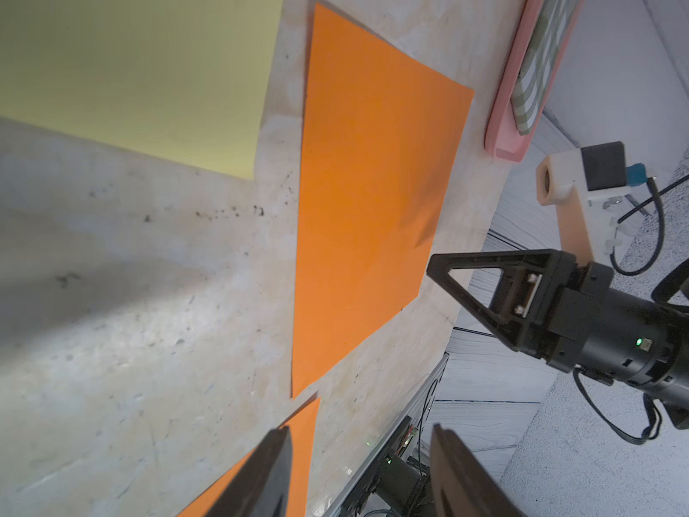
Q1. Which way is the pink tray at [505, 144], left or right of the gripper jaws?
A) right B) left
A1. A)

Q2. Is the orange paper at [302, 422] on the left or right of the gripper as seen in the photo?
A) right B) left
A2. B)

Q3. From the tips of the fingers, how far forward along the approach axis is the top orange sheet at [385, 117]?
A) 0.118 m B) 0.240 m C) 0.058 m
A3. A)

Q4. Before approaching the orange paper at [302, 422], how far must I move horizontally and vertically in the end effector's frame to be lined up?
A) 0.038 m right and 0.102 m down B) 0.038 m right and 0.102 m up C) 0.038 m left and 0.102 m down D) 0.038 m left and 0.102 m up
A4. C)

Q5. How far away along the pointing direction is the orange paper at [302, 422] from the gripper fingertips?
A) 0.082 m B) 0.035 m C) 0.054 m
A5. A)

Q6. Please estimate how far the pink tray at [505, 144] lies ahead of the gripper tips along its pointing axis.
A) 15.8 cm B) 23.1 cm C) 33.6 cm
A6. C)

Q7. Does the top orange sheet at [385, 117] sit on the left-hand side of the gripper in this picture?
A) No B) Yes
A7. A)

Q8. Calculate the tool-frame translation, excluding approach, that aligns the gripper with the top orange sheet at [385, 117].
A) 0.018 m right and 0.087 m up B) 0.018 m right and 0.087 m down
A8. A)

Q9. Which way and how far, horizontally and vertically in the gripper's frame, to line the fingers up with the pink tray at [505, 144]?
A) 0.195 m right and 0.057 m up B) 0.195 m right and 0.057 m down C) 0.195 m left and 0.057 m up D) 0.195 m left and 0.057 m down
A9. A)

